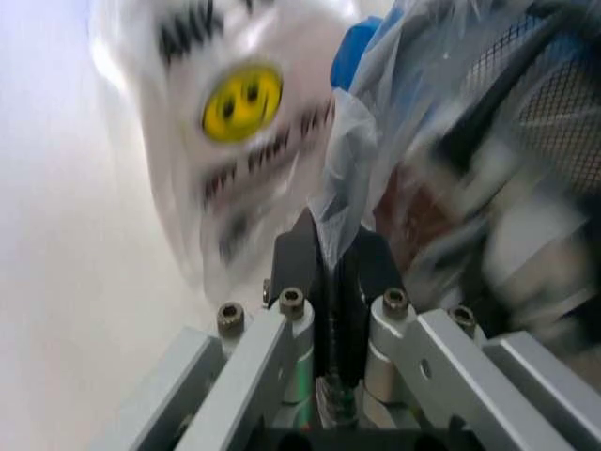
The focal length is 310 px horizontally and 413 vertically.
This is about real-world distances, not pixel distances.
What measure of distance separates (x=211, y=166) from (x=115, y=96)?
12.5 cm

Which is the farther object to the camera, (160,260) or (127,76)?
(160,260)

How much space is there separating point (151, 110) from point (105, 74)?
4.3 cm

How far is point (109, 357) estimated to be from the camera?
43.2 centimetres

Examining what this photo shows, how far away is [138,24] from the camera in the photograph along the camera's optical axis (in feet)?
0.891

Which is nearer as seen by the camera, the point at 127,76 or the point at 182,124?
the point at 127,76

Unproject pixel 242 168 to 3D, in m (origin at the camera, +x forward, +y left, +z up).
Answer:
(0.416, 0.076, 0.061)

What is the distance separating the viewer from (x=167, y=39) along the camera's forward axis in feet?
1.155

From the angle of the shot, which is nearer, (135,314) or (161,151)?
(161,151)

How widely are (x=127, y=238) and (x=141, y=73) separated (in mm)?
188

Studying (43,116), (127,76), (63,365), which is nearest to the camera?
(127,76)

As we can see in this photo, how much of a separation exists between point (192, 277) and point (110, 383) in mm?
183

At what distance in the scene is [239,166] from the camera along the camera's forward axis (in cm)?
41.5

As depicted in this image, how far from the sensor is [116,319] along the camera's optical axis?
422 millimetres

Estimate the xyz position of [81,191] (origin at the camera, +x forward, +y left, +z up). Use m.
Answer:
(0.361, 0.261, 0.034)

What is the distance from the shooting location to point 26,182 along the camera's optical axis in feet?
1.103

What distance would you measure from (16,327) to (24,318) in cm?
1.3

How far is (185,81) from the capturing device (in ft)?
1.216

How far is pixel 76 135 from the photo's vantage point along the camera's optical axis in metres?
0.344

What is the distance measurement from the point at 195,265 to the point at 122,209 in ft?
0.347

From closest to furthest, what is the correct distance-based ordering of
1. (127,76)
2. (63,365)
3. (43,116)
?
1. (127,76)
2. (43,116)
3. (63,365)

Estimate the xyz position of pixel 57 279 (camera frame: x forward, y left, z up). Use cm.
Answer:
(37.6, 30.1, -4.8)

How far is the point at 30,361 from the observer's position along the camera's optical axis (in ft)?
1.275
